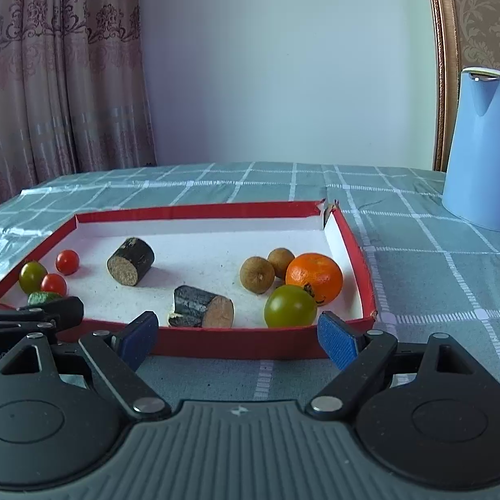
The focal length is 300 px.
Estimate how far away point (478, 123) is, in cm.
30.2
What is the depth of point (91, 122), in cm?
102.3
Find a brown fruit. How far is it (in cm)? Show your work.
Position in the image: (256, 272)
Endpoints: (241, 267), (273, 282)
Apparent size = sqrt((273 - 241)**2 + (282 - 267)**2) = 35 px
Actual size ~ 3.0 cm
Depth = focal length * actual size / apparent size = 300 * 3.0 / 35 = 25.7 cm
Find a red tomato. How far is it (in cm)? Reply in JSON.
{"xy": [67, 263], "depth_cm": 28.4}
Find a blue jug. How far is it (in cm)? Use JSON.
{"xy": [488, 171], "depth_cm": 31.2}
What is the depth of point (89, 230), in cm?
36.7
